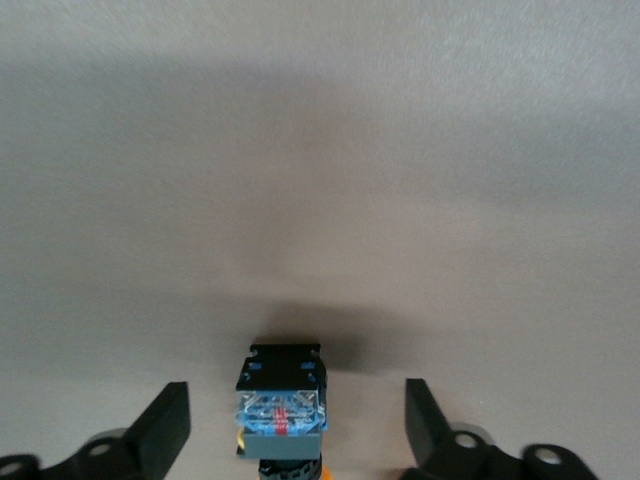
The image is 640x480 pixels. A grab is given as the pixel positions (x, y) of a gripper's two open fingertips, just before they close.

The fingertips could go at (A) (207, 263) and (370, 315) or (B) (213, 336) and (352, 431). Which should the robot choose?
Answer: B

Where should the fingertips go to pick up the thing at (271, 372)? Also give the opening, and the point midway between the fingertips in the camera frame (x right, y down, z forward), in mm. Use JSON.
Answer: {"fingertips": [[223, 387], [352, 390]], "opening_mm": 59, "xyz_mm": [-16, 65, 175]}

